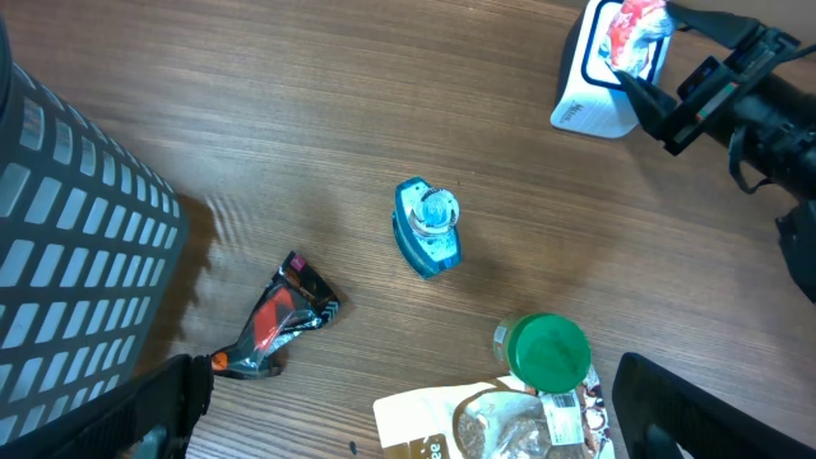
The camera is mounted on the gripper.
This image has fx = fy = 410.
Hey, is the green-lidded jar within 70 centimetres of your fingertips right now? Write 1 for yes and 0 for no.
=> 1
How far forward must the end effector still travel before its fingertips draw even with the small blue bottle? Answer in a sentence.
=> Only counting the approach direction, the small blue bottle is forward of the fingertip plane by 17.8 centimetres.
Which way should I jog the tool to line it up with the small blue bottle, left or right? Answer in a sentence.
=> The small blue bottle is positioned to the gripper's right.
